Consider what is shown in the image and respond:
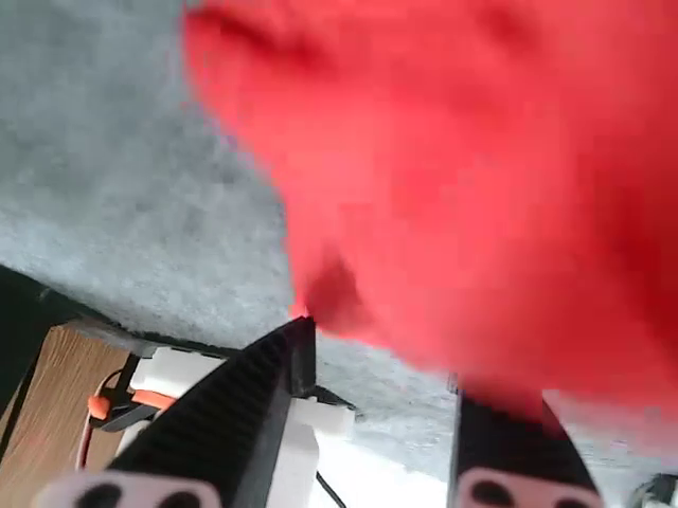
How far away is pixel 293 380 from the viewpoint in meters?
0.12

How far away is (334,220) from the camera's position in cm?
8.5

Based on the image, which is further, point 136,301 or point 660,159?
point 136,301

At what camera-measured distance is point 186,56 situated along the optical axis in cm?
6.6

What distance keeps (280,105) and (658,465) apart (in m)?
0.23

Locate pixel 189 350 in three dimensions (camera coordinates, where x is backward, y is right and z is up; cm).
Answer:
(-20.5, -6.9, -4.1)

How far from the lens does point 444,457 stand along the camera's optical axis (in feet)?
1.02

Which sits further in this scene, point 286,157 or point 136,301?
point 136,301

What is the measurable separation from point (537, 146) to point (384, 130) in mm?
21

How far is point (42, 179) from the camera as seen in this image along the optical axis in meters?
0.10

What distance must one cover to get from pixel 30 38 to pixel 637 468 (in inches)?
10.54

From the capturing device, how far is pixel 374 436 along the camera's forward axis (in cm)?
30.2

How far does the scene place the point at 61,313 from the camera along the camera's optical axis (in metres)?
0.19

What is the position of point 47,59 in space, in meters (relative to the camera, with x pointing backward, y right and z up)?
(-0.073, -0.046, 0.030)

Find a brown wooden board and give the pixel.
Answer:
[38, 429]

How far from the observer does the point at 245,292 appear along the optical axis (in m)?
0.14

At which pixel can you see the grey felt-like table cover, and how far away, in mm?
(116, 201), 106 mm

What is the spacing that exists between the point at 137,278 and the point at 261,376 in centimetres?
6.5

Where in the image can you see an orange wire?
(105, 407)

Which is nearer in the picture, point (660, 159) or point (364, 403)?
point (660, 159)
